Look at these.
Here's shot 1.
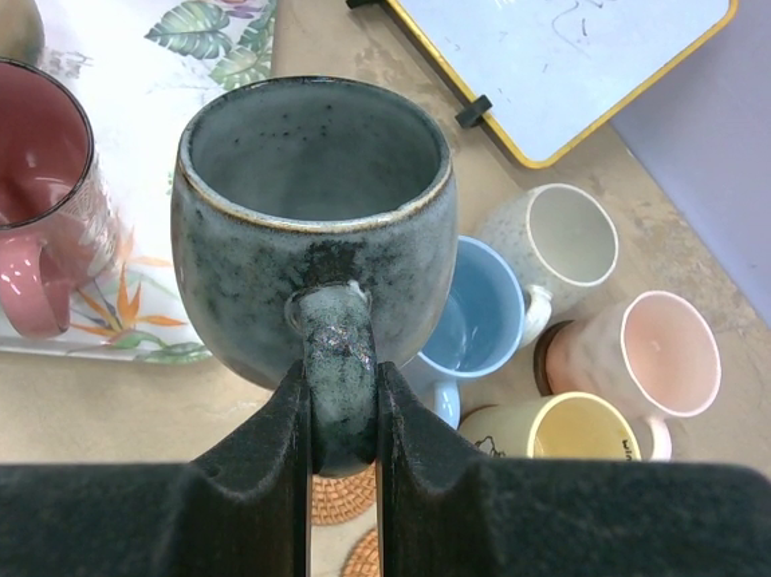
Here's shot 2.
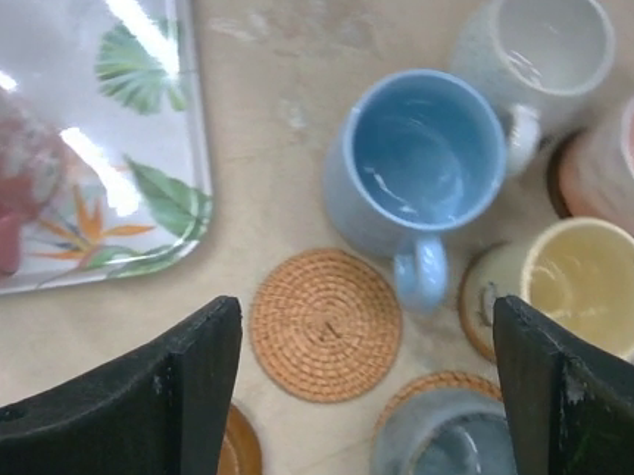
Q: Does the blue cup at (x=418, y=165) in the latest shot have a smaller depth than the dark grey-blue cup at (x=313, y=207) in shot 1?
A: no
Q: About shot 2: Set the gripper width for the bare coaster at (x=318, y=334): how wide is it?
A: 0.101 m
